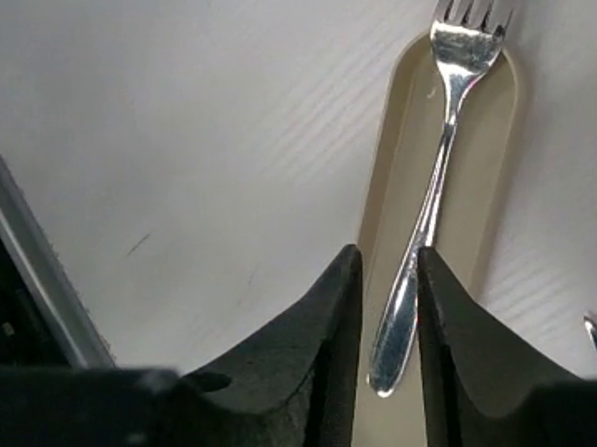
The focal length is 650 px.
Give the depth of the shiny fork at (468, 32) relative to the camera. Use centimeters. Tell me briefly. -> It's 22.3 centimeters away.
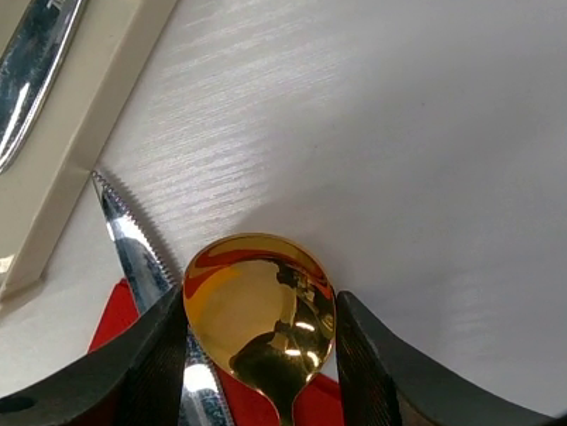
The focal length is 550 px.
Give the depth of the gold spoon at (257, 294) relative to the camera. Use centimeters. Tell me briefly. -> It's 13.1 centimeters away.
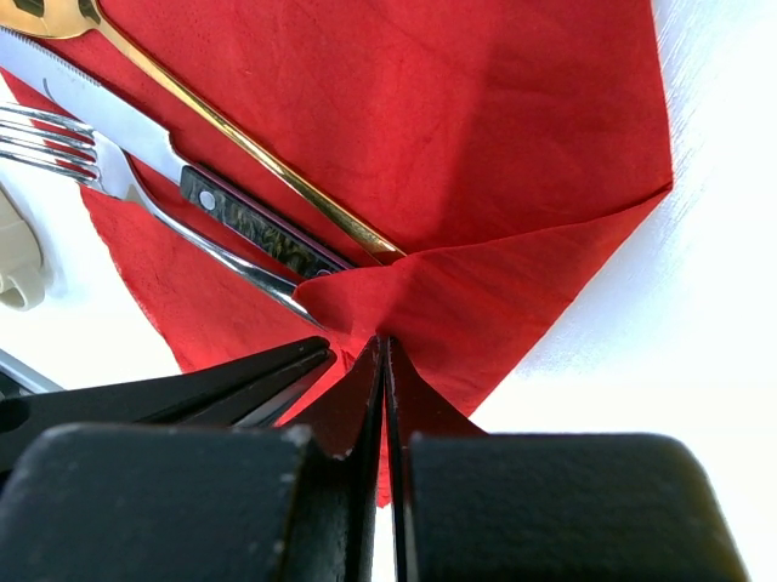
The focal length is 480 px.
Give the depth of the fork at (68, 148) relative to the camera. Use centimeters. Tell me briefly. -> It's 17.0 centimeters away.
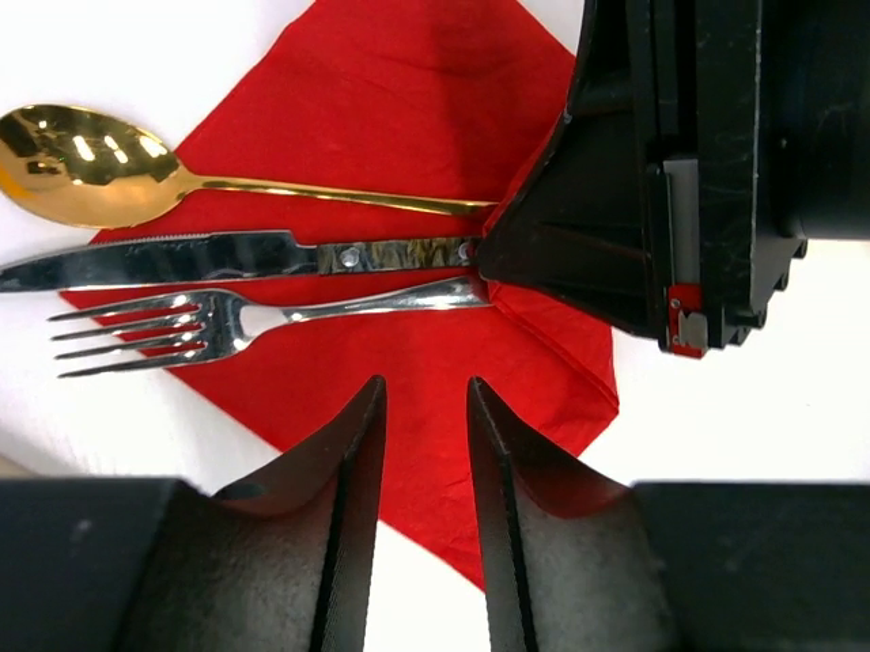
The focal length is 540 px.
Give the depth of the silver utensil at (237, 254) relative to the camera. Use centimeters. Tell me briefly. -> It's 19.2 centimeters away.
